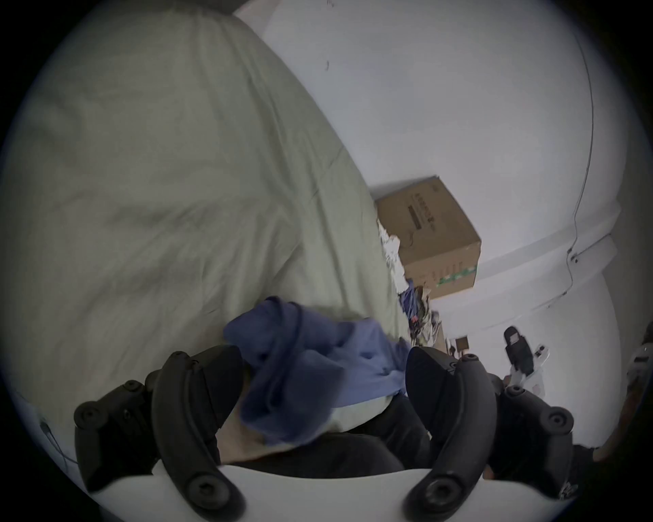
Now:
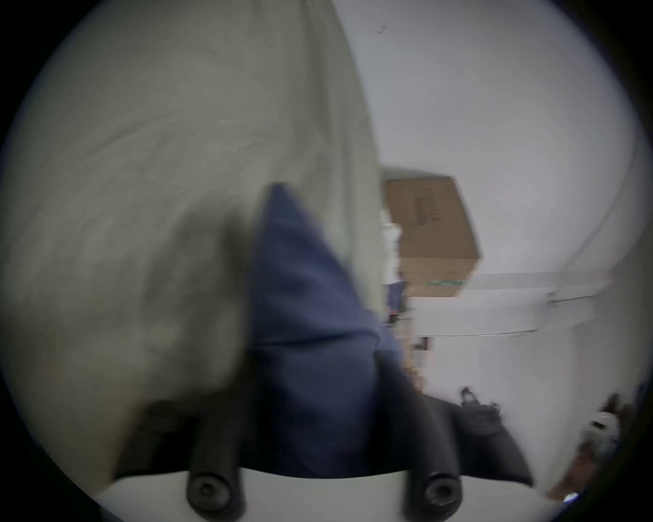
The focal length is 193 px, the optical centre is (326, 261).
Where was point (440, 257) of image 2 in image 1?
[443, 252]
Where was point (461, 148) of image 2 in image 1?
[434, 147]
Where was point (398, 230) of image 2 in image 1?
[397, 241]
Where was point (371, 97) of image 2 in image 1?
[341, 128]
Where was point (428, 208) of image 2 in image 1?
[421, 212]
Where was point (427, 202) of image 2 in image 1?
[419, 206]
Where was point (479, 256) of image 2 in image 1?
[478, 239]
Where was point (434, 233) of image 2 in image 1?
[432, 233]
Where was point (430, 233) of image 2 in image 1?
[428, 234]
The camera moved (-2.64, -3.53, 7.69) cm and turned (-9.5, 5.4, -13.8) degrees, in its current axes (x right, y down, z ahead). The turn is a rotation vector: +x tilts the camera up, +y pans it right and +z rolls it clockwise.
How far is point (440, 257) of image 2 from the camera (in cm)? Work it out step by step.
In image 1: (443, 252)
Lens distortion: too large to triangulate
Estimated depth ≈ 78.5 cm
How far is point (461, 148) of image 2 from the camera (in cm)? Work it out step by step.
In image 1: (434, 147)
Lens distortion: too large to triangulate
Estimated depth ≈ 81.8 cm
